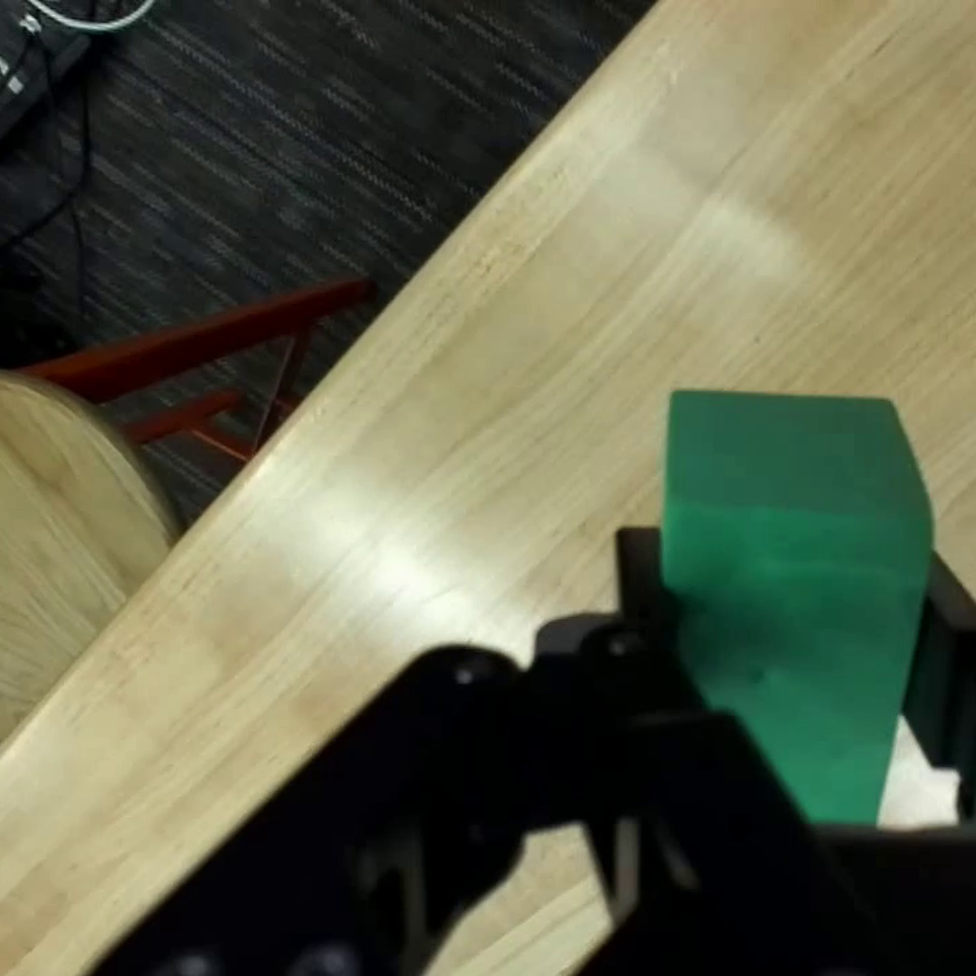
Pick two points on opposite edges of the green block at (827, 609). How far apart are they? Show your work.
True size ≈ 3.4 cm
Edges: (680, 603), (919, 614)
Apparent size = √((919 - 680)² + (614 - 603)²) = 239 px
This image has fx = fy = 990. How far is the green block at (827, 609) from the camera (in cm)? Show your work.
Distance from the camera = focal length × true size / apparent size = 990 × 3.4 / 239 = 14.1 cm
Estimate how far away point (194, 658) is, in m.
0.42
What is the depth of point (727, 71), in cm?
31.2
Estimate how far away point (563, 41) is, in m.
1.25
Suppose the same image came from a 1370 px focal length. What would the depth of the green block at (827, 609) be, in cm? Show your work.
Distance from the camera = focal length × true size / apparent size = 1370 × 3.4 / 239 = 19.5 cm
